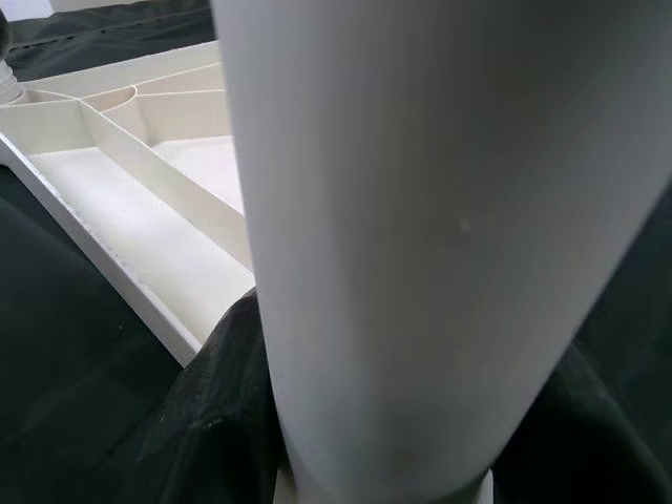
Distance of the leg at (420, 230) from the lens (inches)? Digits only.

1.9

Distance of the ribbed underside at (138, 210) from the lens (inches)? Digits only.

9.1

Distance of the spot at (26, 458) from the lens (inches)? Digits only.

5.0

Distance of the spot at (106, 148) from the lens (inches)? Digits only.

10.9

